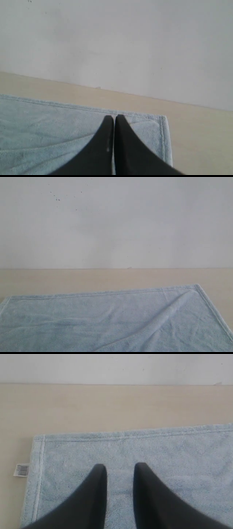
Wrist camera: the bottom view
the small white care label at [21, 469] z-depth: 40.4 cm
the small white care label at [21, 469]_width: 2.2 cm
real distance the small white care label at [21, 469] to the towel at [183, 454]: 29.1 cm
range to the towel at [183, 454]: 44.5 cm
